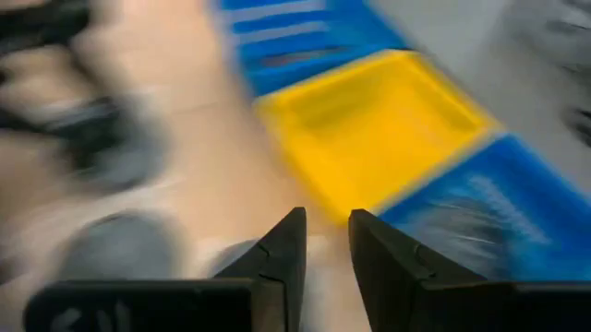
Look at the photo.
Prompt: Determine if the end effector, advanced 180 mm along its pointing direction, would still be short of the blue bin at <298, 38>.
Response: Yes

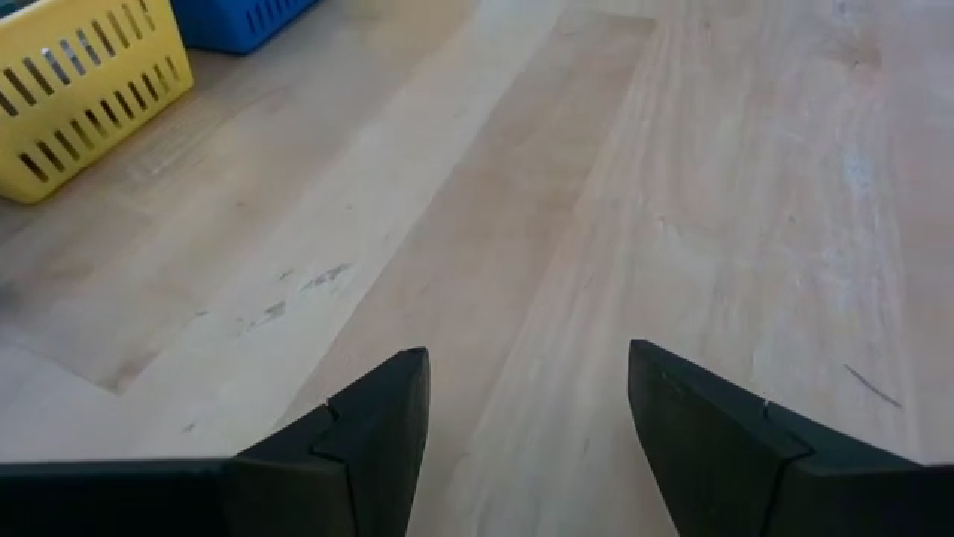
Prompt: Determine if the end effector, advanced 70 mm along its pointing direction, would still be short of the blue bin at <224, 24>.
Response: Yes

